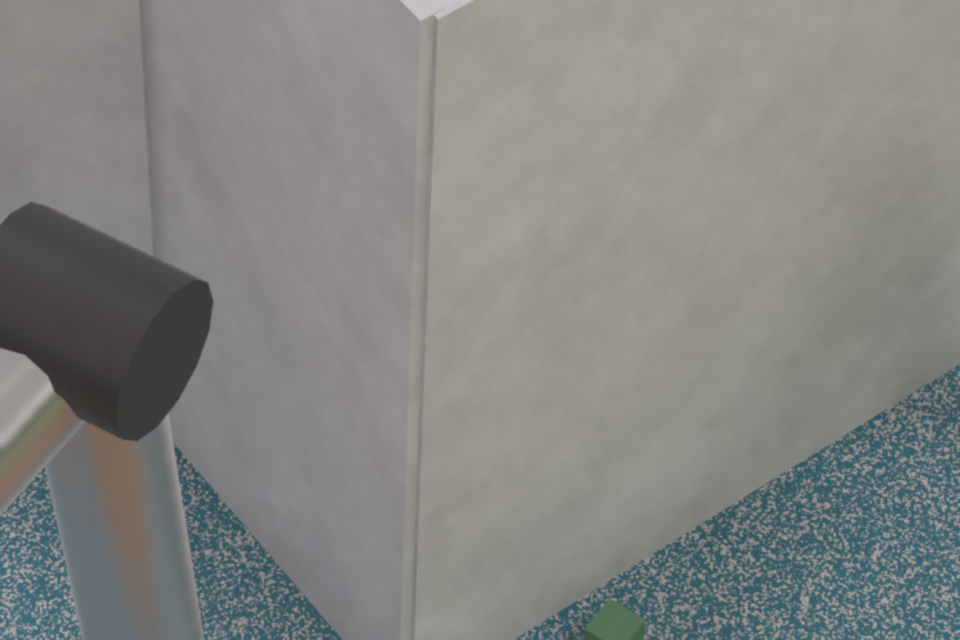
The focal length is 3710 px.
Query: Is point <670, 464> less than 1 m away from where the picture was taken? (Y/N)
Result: N
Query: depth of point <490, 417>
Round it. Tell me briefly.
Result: Its depth is about 2.0 m.
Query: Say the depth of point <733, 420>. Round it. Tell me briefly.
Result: That's 2.2 m.
